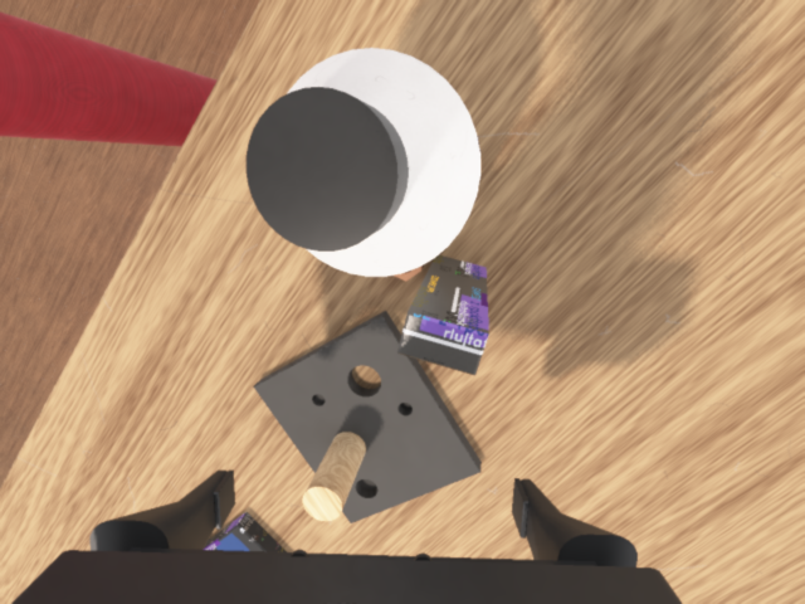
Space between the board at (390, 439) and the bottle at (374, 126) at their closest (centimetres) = 4
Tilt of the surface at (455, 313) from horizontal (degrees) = 90
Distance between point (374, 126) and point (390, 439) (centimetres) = 19
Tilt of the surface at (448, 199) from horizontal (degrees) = 57
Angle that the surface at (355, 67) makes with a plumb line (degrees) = 33
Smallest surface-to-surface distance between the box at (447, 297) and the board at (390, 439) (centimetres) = 3
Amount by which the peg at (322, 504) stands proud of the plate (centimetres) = 4
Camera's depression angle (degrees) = 70
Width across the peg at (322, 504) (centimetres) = 2
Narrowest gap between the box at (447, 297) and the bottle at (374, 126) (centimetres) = 1
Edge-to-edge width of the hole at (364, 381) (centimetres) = 2
